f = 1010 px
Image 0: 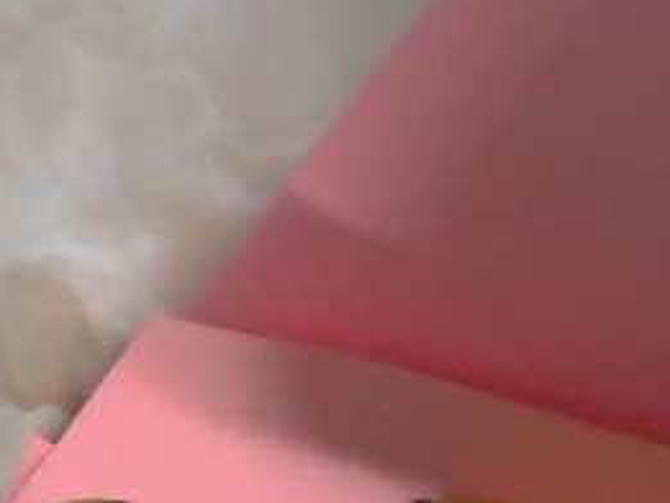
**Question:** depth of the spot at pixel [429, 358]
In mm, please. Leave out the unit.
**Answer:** 104

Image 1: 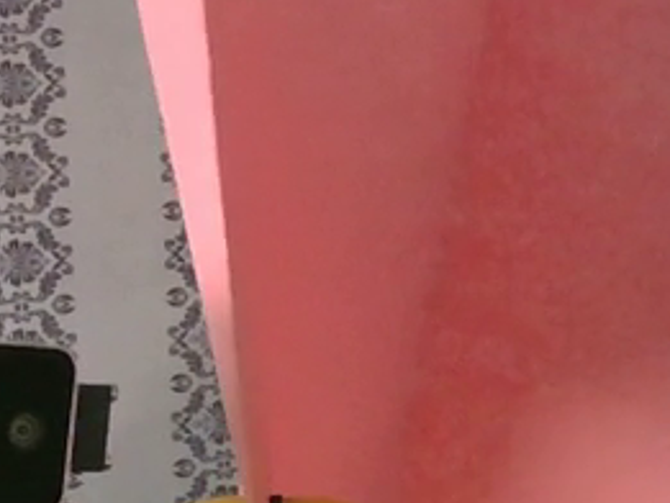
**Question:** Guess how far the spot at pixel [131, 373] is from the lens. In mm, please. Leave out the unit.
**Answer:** 687

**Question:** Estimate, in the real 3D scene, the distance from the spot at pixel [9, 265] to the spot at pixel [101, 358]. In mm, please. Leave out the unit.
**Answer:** 88

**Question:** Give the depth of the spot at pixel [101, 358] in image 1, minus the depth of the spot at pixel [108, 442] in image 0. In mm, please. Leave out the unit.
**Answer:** 533

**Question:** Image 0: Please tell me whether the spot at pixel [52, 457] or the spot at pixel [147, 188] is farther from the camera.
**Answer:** spot at pixel [52, 457]

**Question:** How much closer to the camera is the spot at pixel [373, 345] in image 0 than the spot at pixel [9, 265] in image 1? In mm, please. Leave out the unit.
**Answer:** 552

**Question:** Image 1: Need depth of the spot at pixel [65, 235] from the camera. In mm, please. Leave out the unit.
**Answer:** 668

